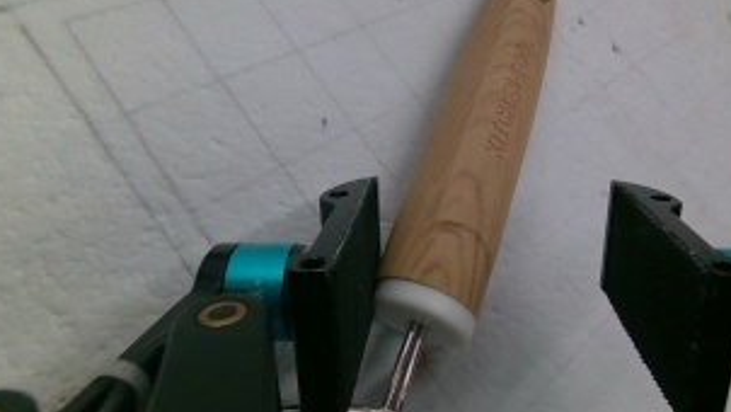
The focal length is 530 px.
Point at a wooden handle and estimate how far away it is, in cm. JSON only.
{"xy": [449, 229], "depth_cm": 10.1}
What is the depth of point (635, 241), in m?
0.089
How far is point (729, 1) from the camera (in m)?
0.216
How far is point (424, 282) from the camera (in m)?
0.088
